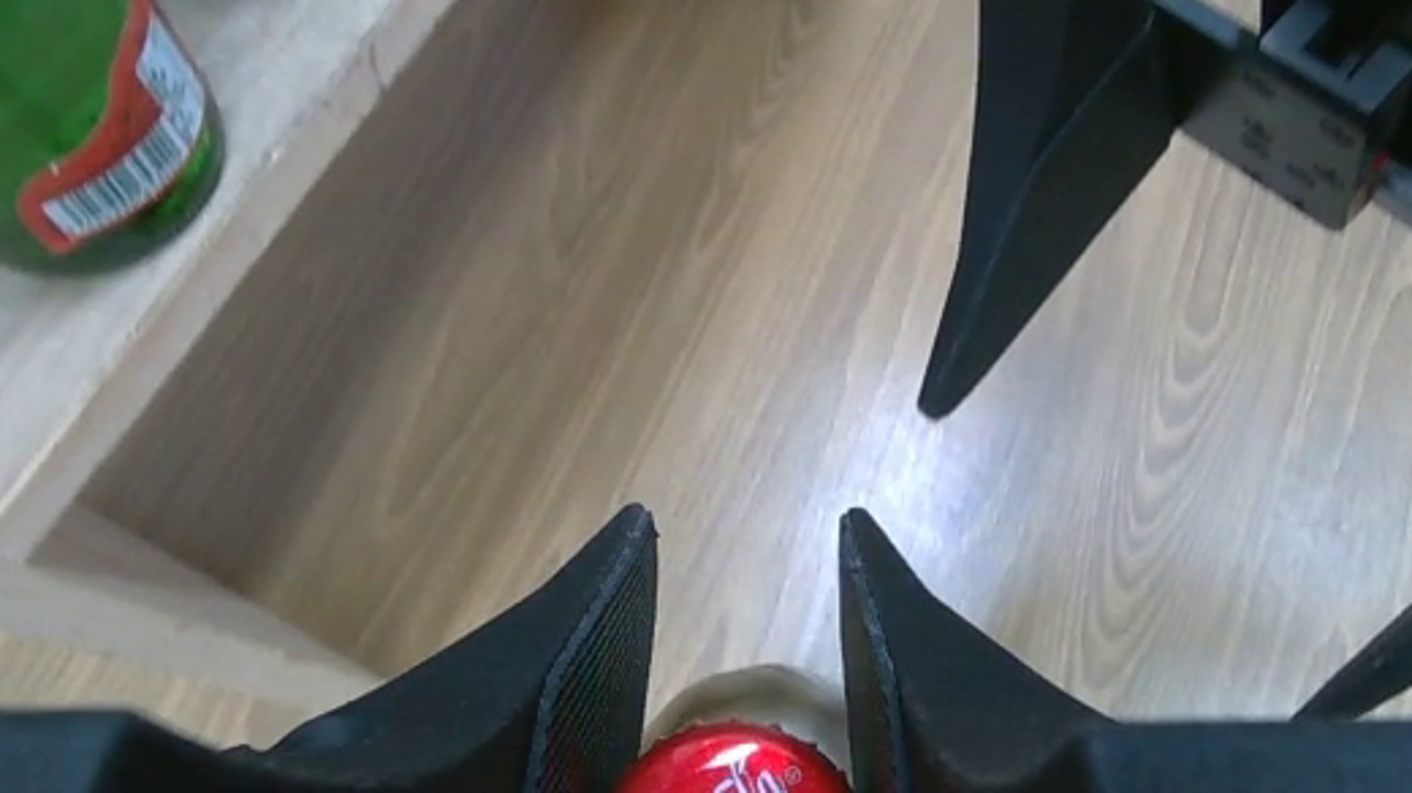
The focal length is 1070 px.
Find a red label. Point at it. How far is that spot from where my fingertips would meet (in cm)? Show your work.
Where the fingertips would meet: at (743, 533), depth ≈ 14.9 cm
Red label: at (139, 148), depth ≈ 21.0 cm
Forward = object depth - fingertip depth = 21.0 - 14.9 = 6.1 cm
Right of the fingertips ≈ -12.3 cm
Down from the fingertips ≈ -6.9 cm
Total distance = √(forward² + right² + down²) = √(6.1² + (-12.3)² + (-6.9)²) = 15.4 cm
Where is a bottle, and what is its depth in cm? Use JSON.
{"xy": [66, 148], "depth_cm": 19.7}
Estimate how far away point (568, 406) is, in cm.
44.6
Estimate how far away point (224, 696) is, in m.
0.410
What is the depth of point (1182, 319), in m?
0.437
